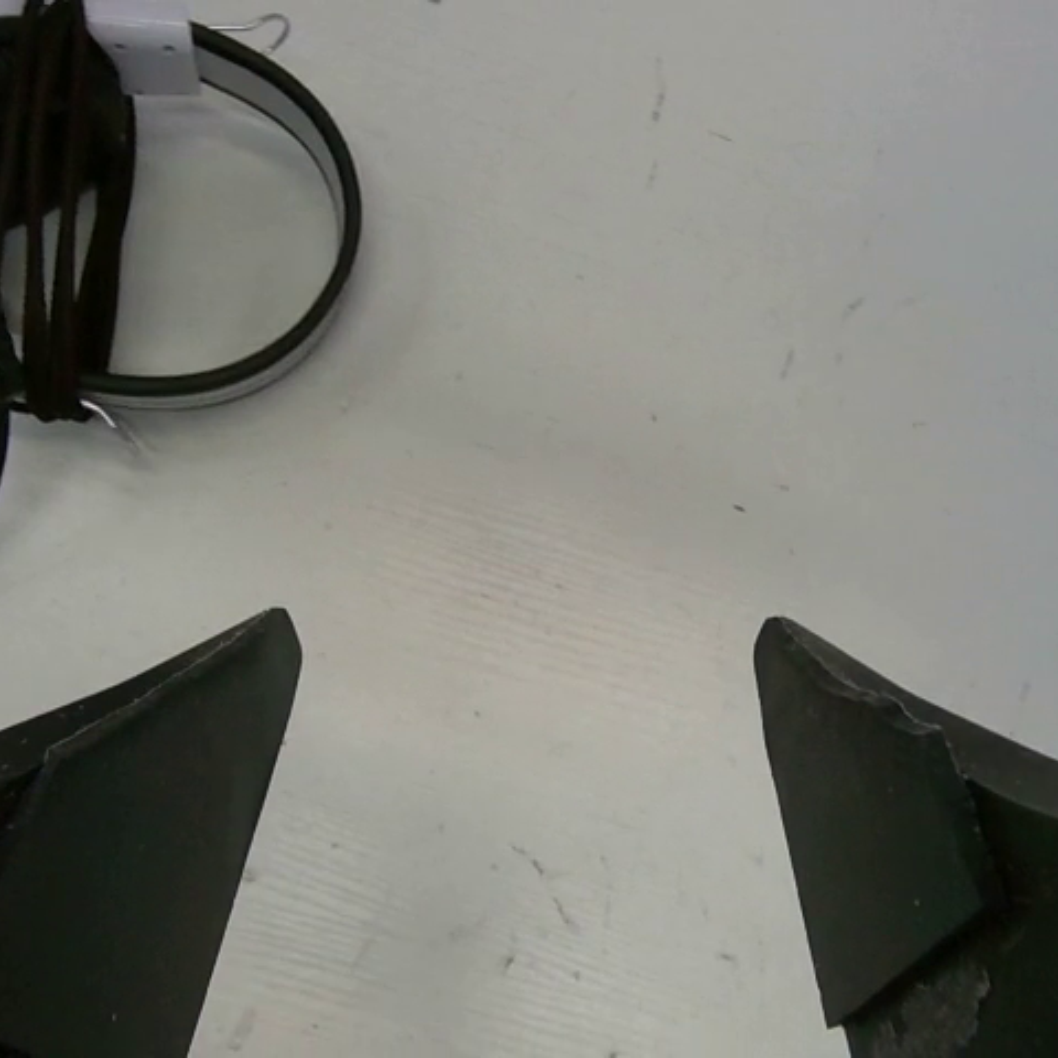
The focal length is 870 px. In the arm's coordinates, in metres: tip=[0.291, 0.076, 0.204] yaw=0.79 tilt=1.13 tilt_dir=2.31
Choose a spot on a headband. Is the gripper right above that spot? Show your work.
Headband: pixel (351, 217)
Where the gripper would land: (489, 699)
Offset right in the picture ≈ -0.058 m
Offset up in the picture ≈ 0.176 m
Picture right, in the arm's axes = (cos(yaw), sin(yaw)) = (cos(0.79), sin(0.79)) = (0.704, 0.710)
Picture up, in the arm's axes = (-sin(yaw), cos(yaw)) = (-0.710, 0.704)
Move = offset right * picture right + offset up * picture up = -0.058 * (0.704, 0.710) + 0.176 * (-0.710, 0.704) = (-0.166, 0.083) m
Target = tip + move = (0.291, 0.076) + (-0.166, 0.083) = (0.125, 0.159) m
Length of the move = sqrt((-0.166)^2 + 0.083^2) = 0.186 m
Lined up (within 0.02 m)? 0.186 >= 0.02, so no
